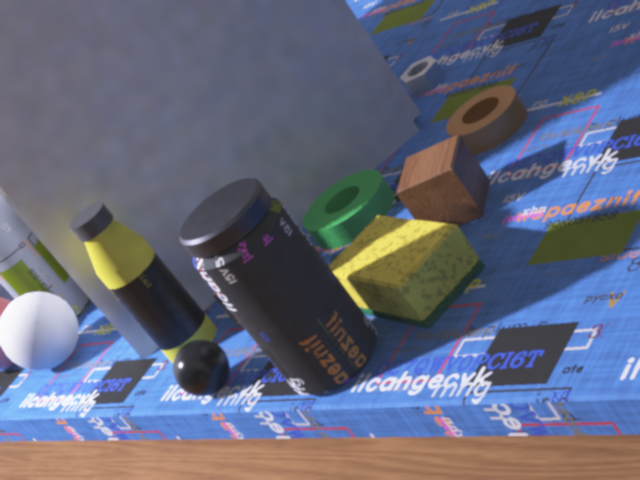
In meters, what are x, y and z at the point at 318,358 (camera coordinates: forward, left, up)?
(0.829, 0.001, -0.074)

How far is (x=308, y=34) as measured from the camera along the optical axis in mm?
1034

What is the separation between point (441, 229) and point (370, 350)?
0.089 metres

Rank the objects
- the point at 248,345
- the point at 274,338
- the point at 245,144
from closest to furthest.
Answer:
the point at 274,338
the point at 248,345
the point at 245,144

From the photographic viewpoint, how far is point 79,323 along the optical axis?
46.93 inches

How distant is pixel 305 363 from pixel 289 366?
0.012m

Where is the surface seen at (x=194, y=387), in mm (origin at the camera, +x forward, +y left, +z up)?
(919, 86, -101)

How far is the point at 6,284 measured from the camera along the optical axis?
1.182 meters

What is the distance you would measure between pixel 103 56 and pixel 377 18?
0.455 m

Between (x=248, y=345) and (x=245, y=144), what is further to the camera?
(x=245, y=144)

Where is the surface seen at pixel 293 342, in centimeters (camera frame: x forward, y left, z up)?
(82.3, 1.6, -6.3)

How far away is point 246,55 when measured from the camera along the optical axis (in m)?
1.021

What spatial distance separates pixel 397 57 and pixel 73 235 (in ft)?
1.282

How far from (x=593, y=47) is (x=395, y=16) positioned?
359 millimetres

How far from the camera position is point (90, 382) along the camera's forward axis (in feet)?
3.535

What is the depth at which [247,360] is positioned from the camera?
0.949 m

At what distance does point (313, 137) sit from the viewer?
1056 mm

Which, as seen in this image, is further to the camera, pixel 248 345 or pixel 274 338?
pixel 248 345

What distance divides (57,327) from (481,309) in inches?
16.97

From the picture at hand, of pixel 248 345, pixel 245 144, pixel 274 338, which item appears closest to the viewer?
pixel 274 338

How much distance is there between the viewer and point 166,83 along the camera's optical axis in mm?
1004

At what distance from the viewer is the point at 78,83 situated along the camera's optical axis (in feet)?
3.220

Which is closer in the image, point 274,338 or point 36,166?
point 274,338
